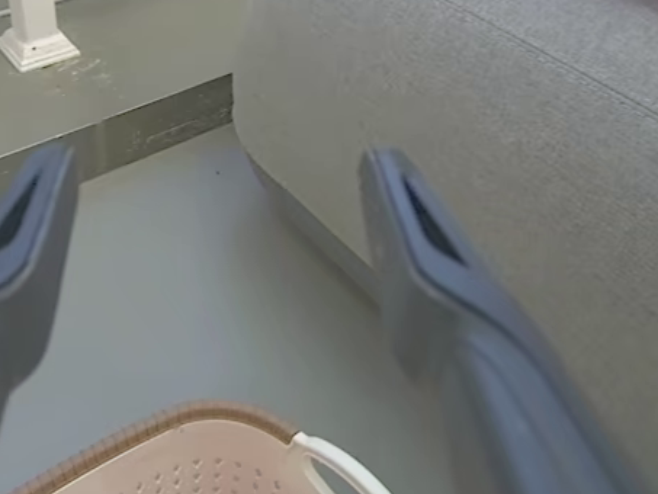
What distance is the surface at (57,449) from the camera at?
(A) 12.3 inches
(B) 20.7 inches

(B) 20.7 inches

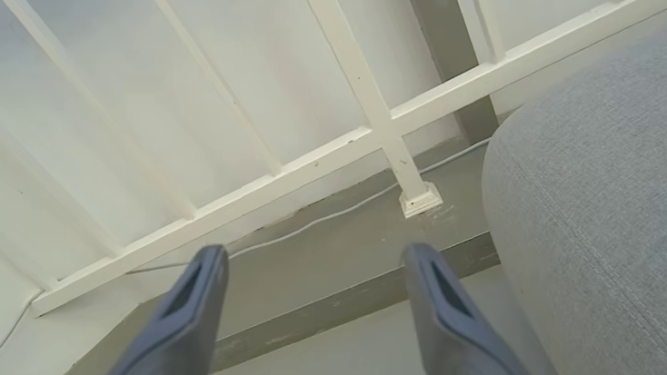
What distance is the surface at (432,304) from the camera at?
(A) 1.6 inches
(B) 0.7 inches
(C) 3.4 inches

(C) 3.4 inches

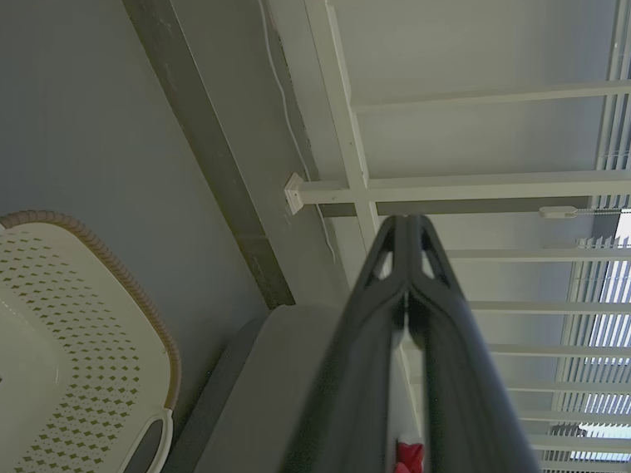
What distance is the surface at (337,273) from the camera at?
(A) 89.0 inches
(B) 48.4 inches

(B) 48.4 inches

